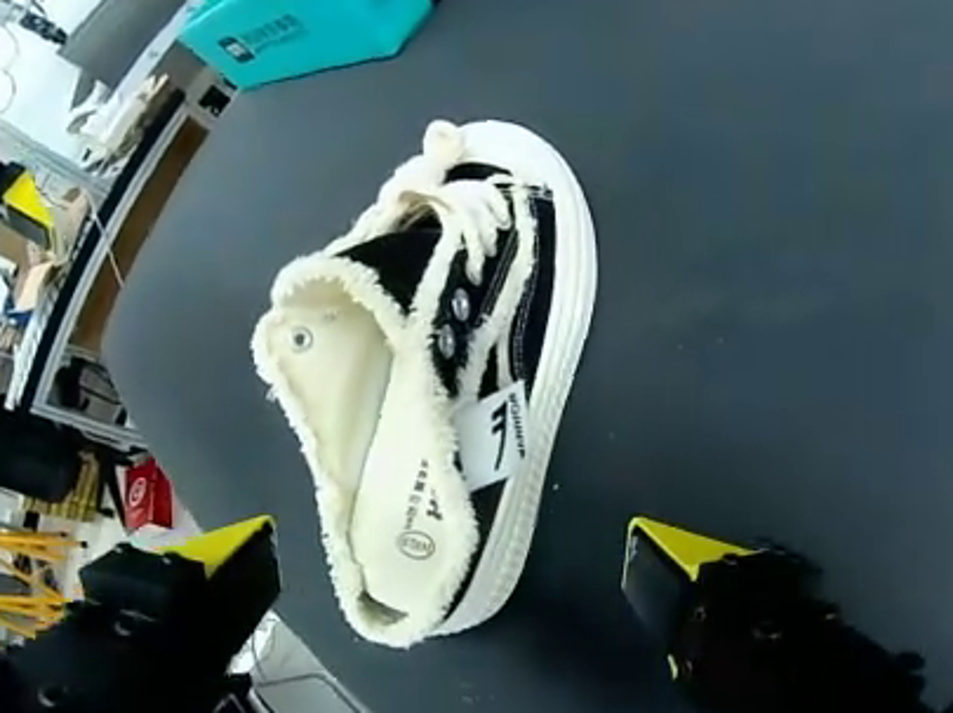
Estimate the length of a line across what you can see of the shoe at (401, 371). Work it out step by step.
True size ≈ 14.1 cm
Opposite edges: (252, 331), (564, 415)
Size in pixels = √((564 - 252)² + (415 - 331)²) = 323 px
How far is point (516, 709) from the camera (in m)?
0.177
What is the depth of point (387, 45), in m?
0.419
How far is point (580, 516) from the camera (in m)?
0.202
